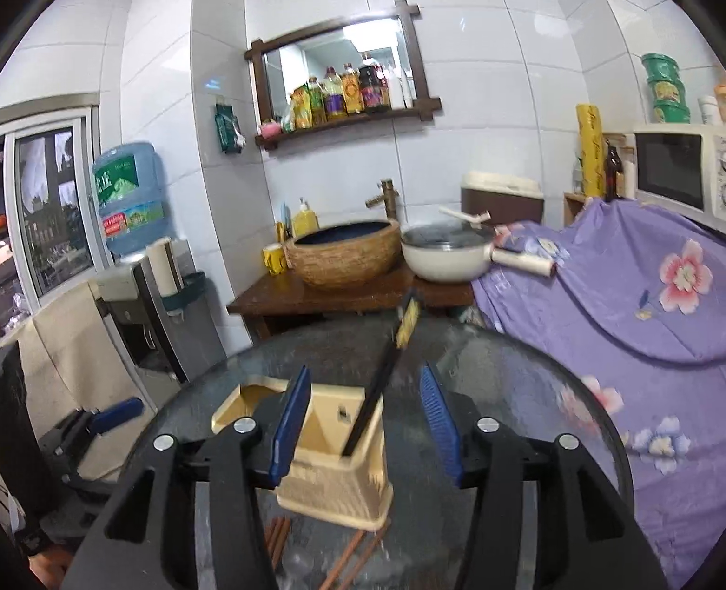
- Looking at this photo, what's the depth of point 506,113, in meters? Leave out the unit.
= 0.867
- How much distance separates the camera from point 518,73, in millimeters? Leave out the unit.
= 770
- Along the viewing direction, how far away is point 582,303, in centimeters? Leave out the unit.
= 52.8
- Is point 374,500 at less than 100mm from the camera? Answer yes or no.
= No
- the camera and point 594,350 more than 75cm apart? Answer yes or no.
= No
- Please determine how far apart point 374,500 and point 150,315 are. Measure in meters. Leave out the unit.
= 0.903
